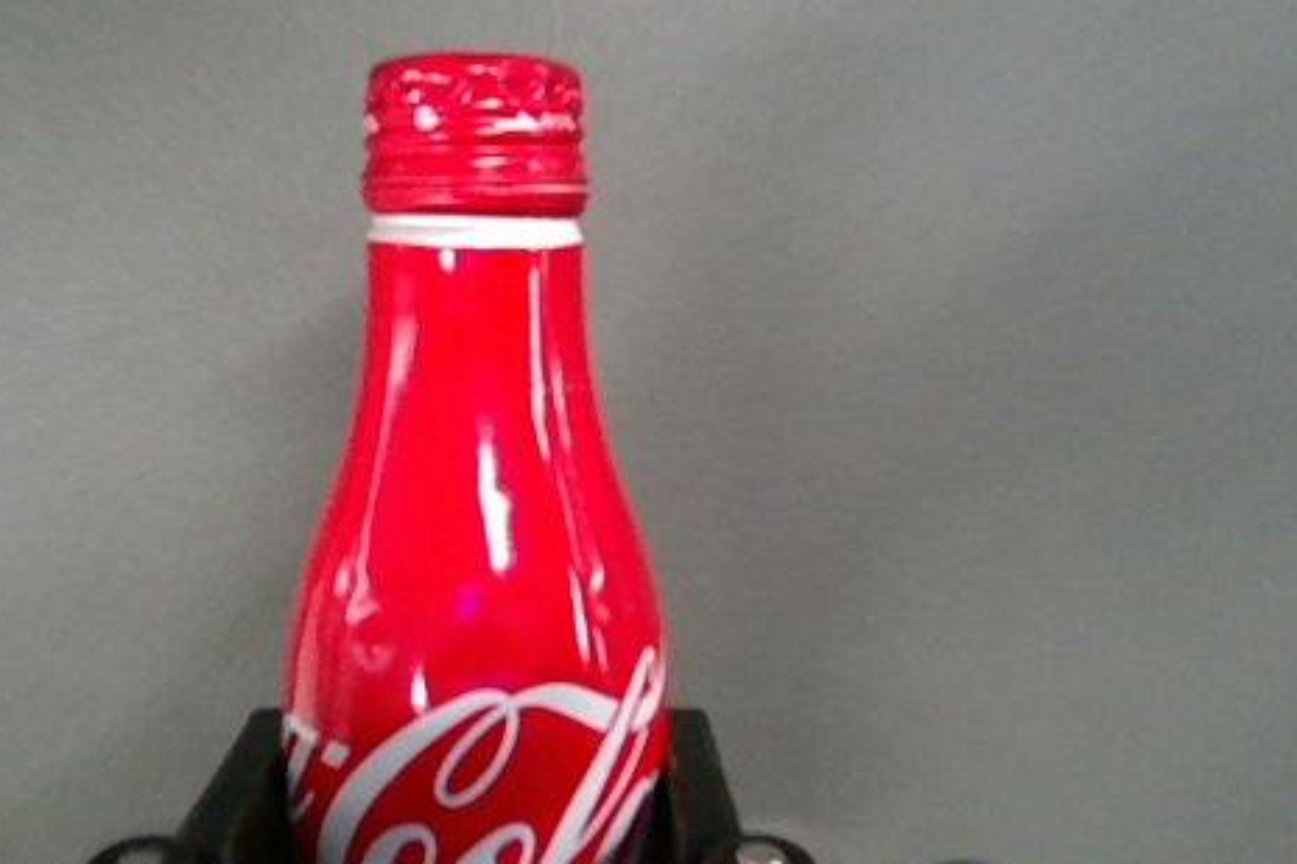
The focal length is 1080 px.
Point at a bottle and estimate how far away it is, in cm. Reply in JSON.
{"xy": [473, 678], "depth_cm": 11.9}
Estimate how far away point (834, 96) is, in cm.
24.2
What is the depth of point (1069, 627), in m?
0.267
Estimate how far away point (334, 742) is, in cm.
12.5
